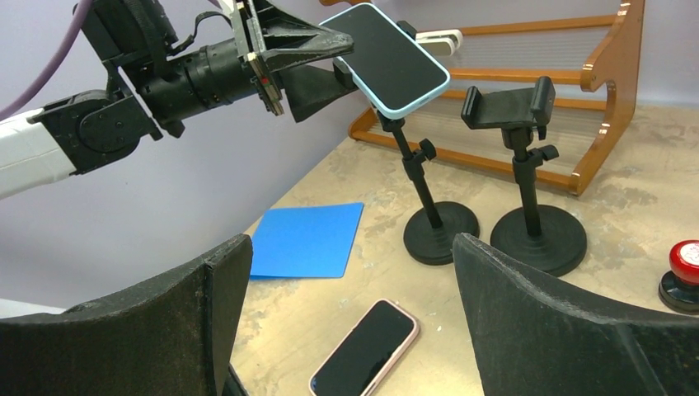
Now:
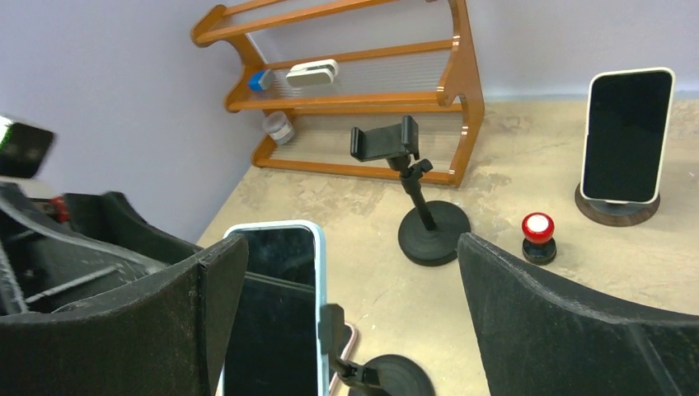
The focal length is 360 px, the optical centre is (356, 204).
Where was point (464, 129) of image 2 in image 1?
[604, 127]
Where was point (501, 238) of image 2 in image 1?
[628, 266]
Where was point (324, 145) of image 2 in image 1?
[426, 127]
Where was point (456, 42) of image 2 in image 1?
[623, 11]
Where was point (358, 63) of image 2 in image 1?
[489, 38]
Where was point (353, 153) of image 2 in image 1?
[464, 117]
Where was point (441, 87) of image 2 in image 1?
[589, 65]
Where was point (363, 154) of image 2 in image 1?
[476, 119]
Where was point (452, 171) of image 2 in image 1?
[577, 174]
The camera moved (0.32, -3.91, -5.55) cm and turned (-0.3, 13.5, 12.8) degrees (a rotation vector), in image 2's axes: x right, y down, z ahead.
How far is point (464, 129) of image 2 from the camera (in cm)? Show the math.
In image 1: (604, 127)
Lens distortion: small
Corrected for the turn = (604, 127) rotated by (0.3, -13.5, -12.8) degrees = (476, 95)
Disparity in y = 95 - 129 = -34 px
Pixels from centre = 95 - 204 = -109 px
Depth = (focal length × move down - pixels from centre × move ahead) / disparity = (360 × (-3.91) - (-109) × (-5.55)) / (-34) = (-1407.6 - 604.95) / (-34) = -2012.55 / (-34) = 59.2 cm
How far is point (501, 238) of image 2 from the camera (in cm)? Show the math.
In image 1: (628, 266)
Lens distortion: small
Corrected for the turn = (628, 266) rotated by (0.3, -13.5, -12.8) degrees = (519, 211)
Disparity in y = 211 - 238 = -27 px
Pixels from centre = 211 - 204 = 7 px
Depth = (focal length × move down - pixels from centre × move ahead) / disparity = (360 × (-3.91) - 7 × (-5.55)) / (-27) = (-1407.6 - (-38.85)) / (-27) = -1368.75 / (-27) = 50.7 cm
